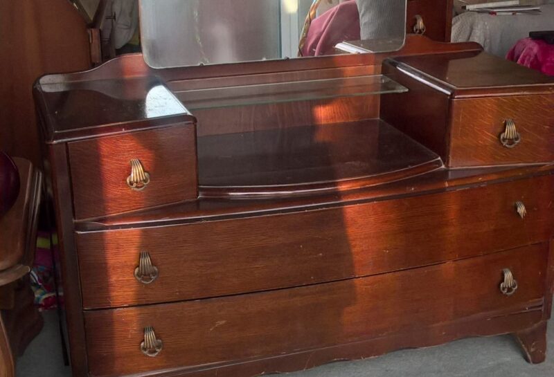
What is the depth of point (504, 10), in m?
3.18
